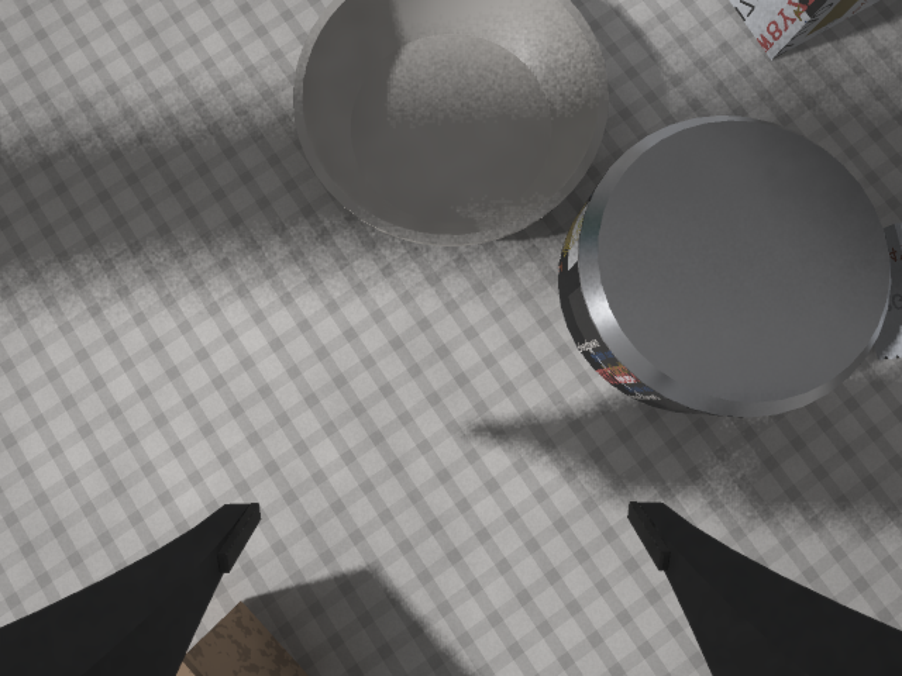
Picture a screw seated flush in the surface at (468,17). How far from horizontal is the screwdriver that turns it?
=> roughly 41 deg
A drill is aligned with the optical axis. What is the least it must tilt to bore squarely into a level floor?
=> roughly 7 deg
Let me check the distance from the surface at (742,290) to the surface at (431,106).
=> roughly 4.5 inches
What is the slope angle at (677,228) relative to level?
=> roughly 0 deg
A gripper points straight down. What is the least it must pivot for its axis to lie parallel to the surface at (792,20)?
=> roughly 0 deg
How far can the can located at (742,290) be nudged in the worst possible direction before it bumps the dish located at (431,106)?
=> roughly 0.2 inches
